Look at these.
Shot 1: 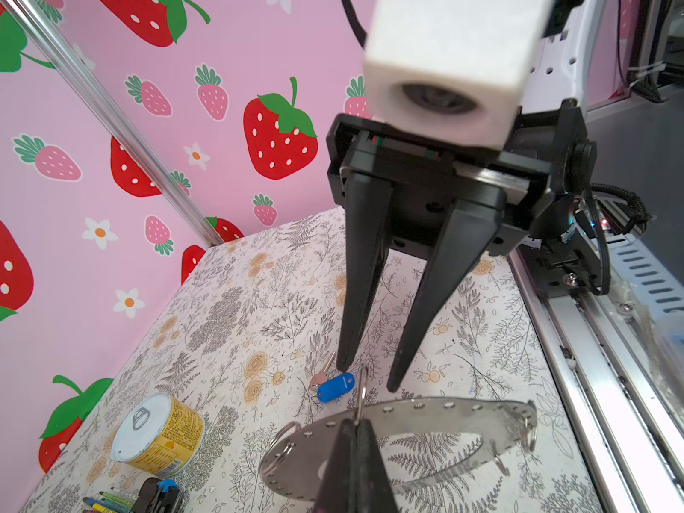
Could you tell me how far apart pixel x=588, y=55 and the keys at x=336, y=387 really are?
approx. 41.1cm
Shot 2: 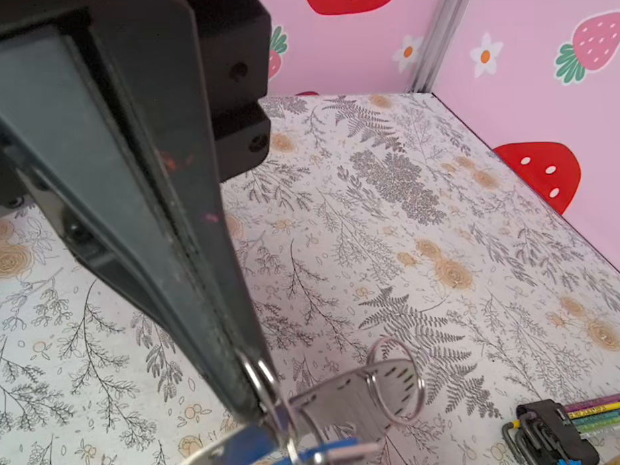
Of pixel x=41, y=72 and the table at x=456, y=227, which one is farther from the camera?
the table at x=456, y=227
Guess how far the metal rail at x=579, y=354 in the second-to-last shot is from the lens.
approx. 25.7cm
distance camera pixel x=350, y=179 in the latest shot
approx. 60.4cm
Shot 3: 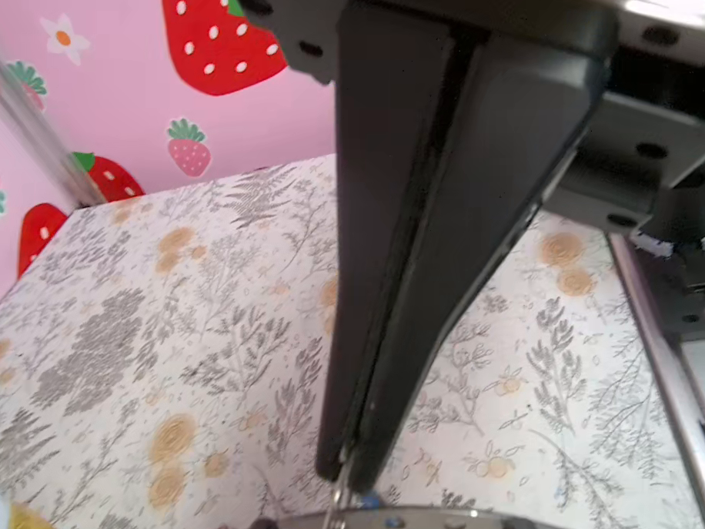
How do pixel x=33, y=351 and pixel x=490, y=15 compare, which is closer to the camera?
pixel x=490, y=15
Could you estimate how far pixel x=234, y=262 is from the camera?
approx. 58.1cm
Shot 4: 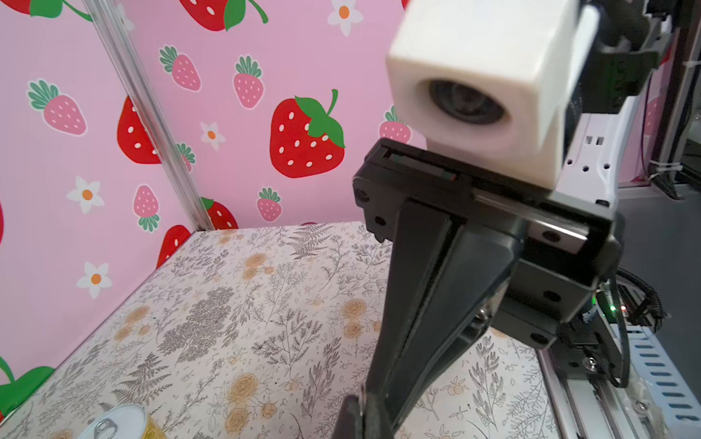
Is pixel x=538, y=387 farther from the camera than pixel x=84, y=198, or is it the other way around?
pixel x=84, y=198
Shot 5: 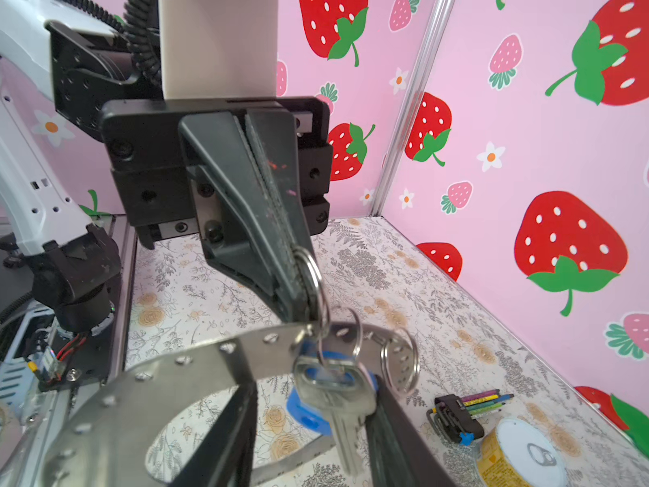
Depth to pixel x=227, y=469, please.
approx. 6.3cm
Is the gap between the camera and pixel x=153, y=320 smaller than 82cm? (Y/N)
Y
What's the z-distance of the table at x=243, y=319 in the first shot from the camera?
approx. 52.0cm
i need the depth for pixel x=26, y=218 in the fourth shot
approx. 55.3cm
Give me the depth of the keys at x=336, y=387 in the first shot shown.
approx. 33.9cm
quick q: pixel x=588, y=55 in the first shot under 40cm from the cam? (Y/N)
Y
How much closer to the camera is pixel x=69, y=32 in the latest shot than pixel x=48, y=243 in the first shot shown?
38.7cm
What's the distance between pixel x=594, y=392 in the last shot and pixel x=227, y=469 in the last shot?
approx. 72.4cm
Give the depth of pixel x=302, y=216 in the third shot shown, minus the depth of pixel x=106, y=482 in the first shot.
21.0cm
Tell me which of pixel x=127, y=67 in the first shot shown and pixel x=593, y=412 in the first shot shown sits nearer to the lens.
pixel x=593, y=412 in the first shot shown
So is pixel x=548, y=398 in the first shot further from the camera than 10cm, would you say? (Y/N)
Y
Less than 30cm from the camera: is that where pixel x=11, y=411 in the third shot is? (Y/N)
N
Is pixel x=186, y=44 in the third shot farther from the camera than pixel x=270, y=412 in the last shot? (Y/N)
Y
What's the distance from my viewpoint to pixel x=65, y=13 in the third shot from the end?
approx. 68.1cm
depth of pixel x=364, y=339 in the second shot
approx. 42.0cm
